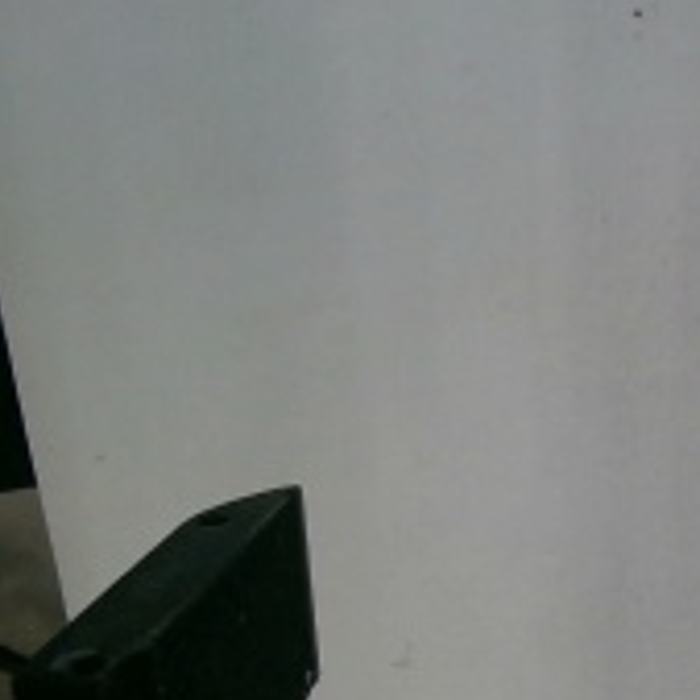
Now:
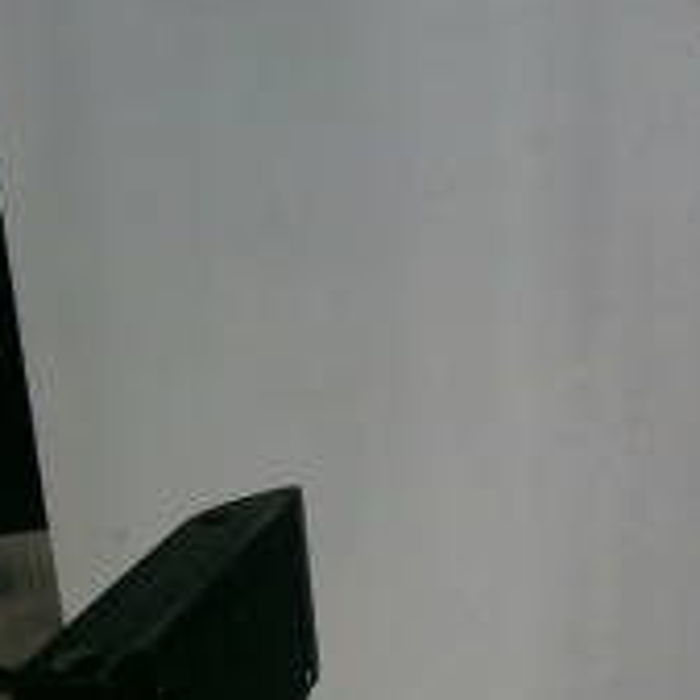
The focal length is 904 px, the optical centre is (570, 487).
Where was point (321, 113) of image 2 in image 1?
[259, 53]
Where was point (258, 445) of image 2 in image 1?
[222, 369]
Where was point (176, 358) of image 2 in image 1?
[139, 291]
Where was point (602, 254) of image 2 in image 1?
[531, 174]
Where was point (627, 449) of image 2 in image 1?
[565, 356]
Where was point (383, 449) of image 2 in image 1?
[338, 367]
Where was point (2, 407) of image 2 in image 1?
out of view
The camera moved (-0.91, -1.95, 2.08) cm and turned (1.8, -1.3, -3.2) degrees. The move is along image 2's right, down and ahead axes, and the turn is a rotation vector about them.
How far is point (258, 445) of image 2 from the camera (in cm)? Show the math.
In image 1: (222, 369)
Lens distortion: small
Corrected for the turn = (222, 369) rotated by (-1.8, 1.3, 3.2) degrees = (253, 380)
Disparity in y = 380 - 445 = -65 px
Pixels from centre = 380 - 487 = -107 px
Depth = (focal length * move down - pixels from centre * move ahead) / disparity = (904 * (-1.95) - (-107) * 2.08) / (-65) = (-1762.8 - (-222.56)) / (-65) = -1540.24 / (-65) = 23.7 cm
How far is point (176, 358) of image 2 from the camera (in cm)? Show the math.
In image 1: (139, 291)
Lens distortion: small
Corrected for the turn = (139, 291) rotated by (-1.8, 1.3, 3.2) degrees = (177, 300)
Disparity in y = 300 - 358 = -58 px
Pixels from centre = 300 - 487 = -187 px
Depth = (focal length * move down - pixels from centre * move ahead) / disparity = (904 * (-1.95) - (-187) * 2.08) / (-58) = (-1762.8 - (-388.96)) / (-58) = -1373.84 / (-58) = 23.7 cm
